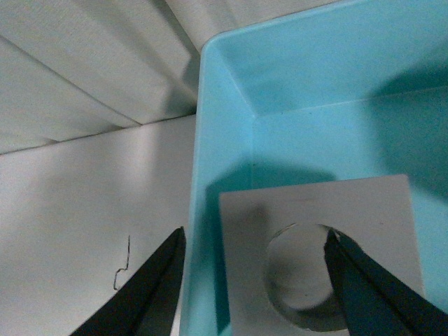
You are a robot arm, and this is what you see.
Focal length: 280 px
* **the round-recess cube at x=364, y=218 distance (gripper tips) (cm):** 7
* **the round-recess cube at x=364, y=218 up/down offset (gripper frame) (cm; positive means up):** -2
